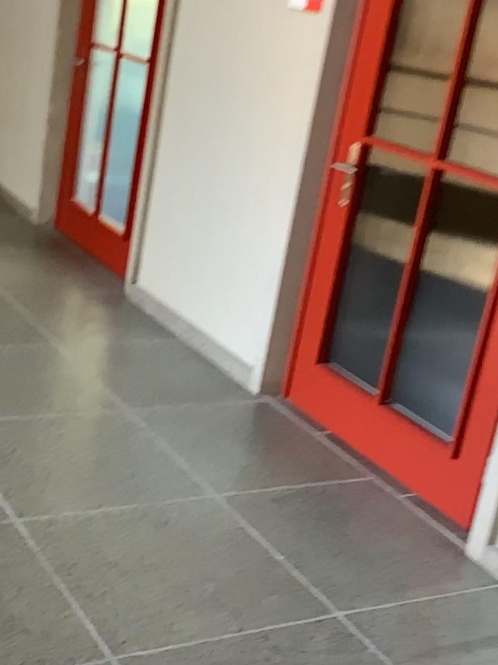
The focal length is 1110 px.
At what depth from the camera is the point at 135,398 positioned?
4.13m

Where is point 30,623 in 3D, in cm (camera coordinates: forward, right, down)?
(271, -54, 71)

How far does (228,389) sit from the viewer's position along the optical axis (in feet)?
14.6

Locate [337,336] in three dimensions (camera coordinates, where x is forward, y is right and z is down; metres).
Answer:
(4.29, 0.34, 0.02)

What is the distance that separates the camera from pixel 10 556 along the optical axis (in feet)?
9.74

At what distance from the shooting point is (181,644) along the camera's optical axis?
9.01 ft

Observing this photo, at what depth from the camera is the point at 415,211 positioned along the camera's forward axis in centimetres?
381

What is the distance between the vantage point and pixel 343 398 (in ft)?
13.8

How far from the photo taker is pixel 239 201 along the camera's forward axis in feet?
15.3

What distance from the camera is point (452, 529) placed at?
3615 mm

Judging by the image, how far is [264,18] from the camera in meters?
4.48
